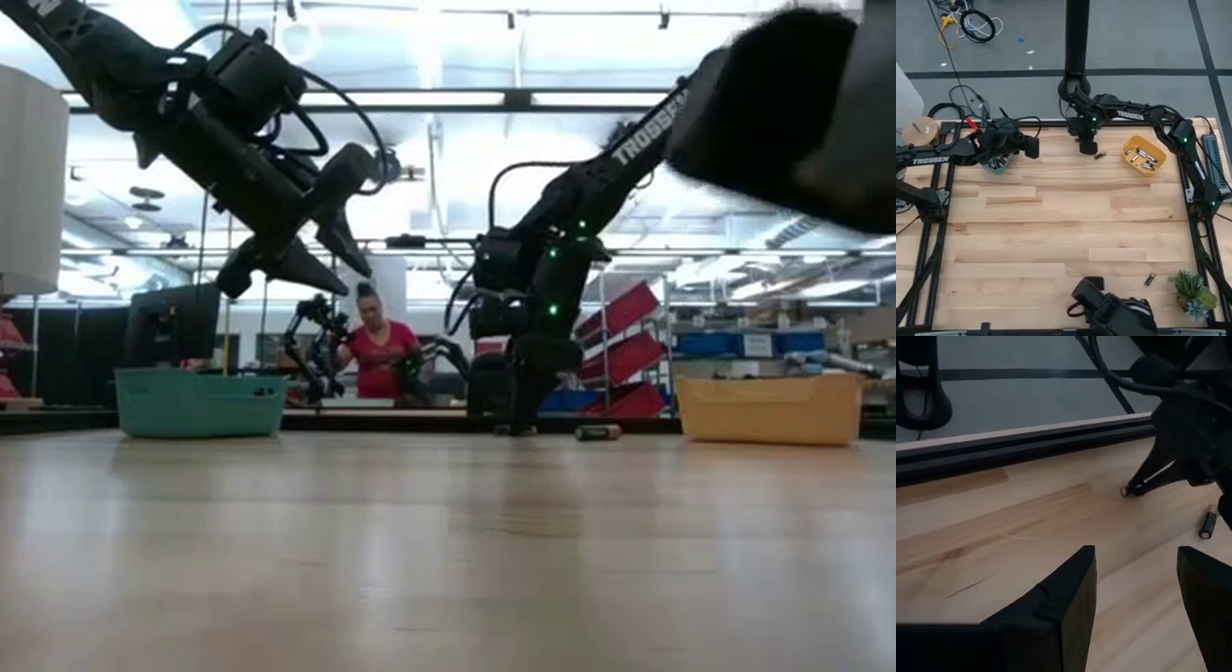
The side-to-side move that centers the gripper on the dark battery near 1208,523 is 104 mm right.
The distance from the camera to the dark battery near 1208,523 comes out to 349 mm.
